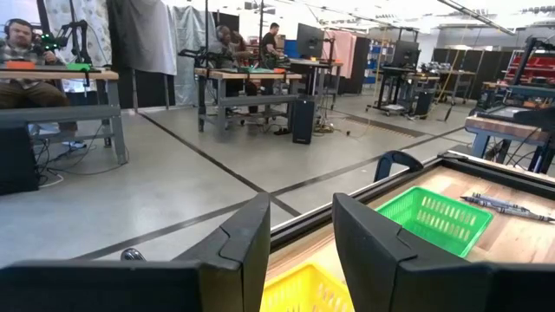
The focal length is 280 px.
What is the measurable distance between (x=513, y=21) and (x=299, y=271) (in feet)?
21.88

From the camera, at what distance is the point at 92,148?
3027 mm

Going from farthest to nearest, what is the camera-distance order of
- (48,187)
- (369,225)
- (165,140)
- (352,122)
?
(352,122)
(165,140)
(48,187)
(369,225)

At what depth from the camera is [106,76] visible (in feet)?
7.76

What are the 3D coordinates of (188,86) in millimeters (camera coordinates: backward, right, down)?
(-5298, -1713, -1368)

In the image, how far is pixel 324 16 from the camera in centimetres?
546.1

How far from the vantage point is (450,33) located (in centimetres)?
540.4

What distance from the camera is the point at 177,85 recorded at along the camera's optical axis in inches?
203.30

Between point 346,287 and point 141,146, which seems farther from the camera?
point 141,146

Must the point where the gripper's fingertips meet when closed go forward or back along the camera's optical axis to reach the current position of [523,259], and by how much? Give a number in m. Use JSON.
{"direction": "forward", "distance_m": 0.282}

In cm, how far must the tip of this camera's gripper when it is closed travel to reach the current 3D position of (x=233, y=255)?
5.3

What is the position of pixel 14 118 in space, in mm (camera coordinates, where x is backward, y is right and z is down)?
(-2013, -1918, -292)

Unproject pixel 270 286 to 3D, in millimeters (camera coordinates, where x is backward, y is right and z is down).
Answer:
(-242, -7, 111)

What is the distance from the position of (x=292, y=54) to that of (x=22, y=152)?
375.6 centimetres

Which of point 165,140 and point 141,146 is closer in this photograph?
point 141,146

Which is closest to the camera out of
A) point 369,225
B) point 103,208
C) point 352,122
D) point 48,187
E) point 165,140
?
point 369,225

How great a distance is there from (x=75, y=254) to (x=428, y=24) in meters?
6.39

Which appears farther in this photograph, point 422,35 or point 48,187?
point 422,35

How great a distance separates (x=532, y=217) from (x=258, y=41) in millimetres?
4473

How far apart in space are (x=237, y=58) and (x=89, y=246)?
8.955ft

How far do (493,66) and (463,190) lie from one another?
6.11 m

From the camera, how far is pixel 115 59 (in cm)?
420.0

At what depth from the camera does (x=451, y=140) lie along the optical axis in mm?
4186

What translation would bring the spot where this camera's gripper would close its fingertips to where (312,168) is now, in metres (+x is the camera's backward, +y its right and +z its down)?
(-2.883, 0.344, 0.087)

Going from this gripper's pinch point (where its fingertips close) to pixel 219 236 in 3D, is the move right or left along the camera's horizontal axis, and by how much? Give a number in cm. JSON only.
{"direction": "left", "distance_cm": 2.5}

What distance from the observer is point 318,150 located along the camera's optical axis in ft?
11.75

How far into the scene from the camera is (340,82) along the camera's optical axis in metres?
5.92
